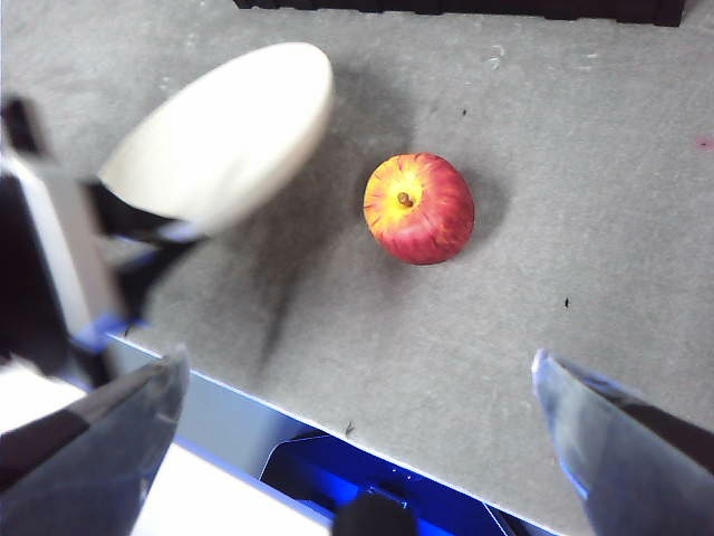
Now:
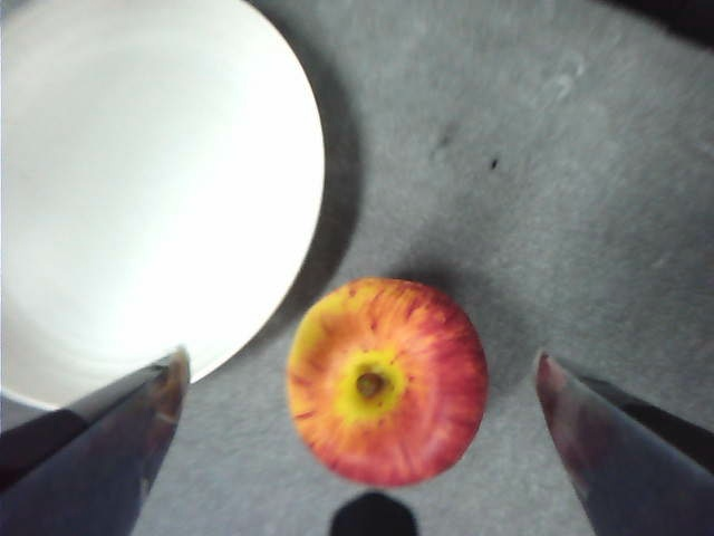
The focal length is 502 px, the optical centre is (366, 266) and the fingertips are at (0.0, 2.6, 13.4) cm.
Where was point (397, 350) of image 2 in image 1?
[414, 175]
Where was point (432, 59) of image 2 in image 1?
[418, 71]
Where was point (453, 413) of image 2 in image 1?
[446, 192]
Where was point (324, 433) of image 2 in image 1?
[386, 225]
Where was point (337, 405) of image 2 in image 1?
[390, 211]
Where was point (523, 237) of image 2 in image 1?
[489, 143]
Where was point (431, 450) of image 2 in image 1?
[438, 211]
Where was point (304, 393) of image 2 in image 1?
[373, 211]
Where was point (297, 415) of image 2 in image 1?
[371, 223]
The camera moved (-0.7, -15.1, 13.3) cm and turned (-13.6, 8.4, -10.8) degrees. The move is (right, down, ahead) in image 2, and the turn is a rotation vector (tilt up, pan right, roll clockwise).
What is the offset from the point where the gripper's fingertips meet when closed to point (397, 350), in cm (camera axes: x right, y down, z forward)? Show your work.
In image 1: (414, 175)
Lens distortion: small
Corrected for the turn = (414, 175) rotated by (13.6, -8.4, 10.8) degrees = (370, 50)
Disparity in y = 50 - 350 = -300 px
Pixels from centre = 50 - 266 = -216 px
Depth = (focal length × move down - pixels from centre × move ahead) / disparity = (502 × (-15.1) - (-216) × 13.3) / (-300) = (-7580.2 - (-2872.8)) / (-300) = -4707.4 / (-300) = 15.7 cm
Right of the camera = (x - centre x) × depth / focal length = (397 - 366) × 15.7 / 502 = 1.0 cm
Down from the camera = (y - centre y) × depth / focal length = (350 - 266) × 15.7 / 502 = 2.6 cm
From the fingertips = (right, down, depth) - fingertips = (1.0, 2.6, 15.7) - (0.0, 2.6, 13.4) = (1.0, 0.0, 2.3) cm
Between the fingers? no
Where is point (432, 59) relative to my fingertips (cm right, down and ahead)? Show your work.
In image 1: (418, 71)
Lens distortion: small
Corrected for the turn = (418, 71) rotated by (13.6, -8.4, 10.8) degrees = (398, -71)
Disparity in y = -71 - 59 = -130 px
Pixels from centre = -71 - 266 = -337 px
Depth = (focal length × move down - pixels from centre × move ahead) / disparity = (502 × (-15.1) - (-337) × 13.3) / (-130) = (-7580.2 - (-4482.1)) / (-130) = -3098.1 / (-130) = 23.8 cm
Right of the camera = (x - centre x) × depth / focal length = (432 - 366) × 23.8 / 502 = 3.1 cm
Down from the camera = (y - centre y) × depth / focal length = (59 - 266) × 23.8 / 502 = -9.8 cm
From the fingertips = (right, down, depth) - fingertips = (3.1, -9.8, 23.8) - (0.0, 2.6, 13.4) = (3.1, -12.4, 10.4) cm
Between the fingers? no
